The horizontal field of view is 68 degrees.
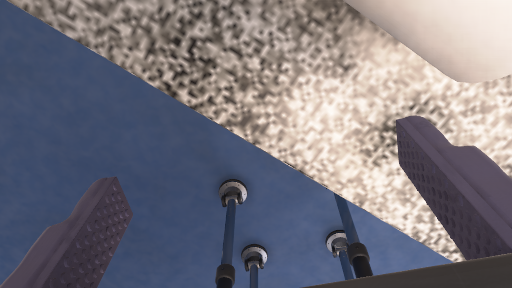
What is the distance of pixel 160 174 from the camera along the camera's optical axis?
1.265 meters

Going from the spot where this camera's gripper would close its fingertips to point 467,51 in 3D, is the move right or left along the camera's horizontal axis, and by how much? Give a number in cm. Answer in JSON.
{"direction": "right", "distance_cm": 6.9}

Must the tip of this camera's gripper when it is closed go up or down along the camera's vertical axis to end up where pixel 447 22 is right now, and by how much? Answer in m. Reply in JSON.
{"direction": "up", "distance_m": 0.048}

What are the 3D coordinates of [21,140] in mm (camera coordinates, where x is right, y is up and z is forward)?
(-752, 11, 1218)

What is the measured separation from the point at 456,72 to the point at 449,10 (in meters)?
0.032

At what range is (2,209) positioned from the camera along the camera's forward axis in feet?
4.369

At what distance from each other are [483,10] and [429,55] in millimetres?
29

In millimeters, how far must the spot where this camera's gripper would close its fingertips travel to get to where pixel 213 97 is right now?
62

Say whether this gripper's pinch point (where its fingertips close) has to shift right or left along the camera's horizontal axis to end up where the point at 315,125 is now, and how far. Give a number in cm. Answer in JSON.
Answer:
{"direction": "right", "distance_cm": 3.2}

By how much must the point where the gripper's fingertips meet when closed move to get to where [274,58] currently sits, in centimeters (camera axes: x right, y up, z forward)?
(0.9, 5.3, 3.8)

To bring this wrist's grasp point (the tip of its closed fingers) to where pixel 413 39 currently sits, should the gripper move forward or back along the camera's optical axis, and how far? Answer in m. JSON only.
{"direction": "back", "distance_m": 0.019}

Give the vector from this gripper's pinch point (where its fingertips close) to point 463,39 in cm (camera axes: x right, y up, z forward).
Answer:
(6.6, 4.4, -3.2)

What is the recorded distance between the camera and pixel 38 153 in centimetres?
123.7

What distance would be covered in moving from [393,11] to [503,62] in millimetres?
39

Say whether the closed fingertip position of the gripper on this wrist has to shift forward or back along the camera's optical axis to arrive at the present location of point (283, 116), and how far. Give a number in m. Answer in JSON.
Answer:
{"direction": "forward", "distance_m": 0.051}

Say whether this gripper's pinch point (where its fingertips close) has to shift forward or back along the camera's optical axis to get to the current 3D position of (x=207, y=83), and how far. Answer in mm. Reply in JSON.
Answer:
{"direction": "forward", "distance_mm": 43}

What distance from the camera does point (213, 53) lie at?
7.45 inches

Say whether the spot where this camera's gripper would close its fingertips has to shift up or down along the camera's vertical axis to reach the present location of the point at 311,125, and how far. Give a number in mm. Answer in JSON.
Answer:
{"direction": "up", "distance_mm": 20}

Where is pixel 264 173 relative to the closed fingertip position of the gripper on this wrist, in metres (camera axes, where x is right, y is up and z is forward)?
(0.028, -0.087, 1.107)

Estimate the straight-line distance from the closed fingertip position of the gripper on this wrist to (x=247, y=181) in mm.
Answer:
1127
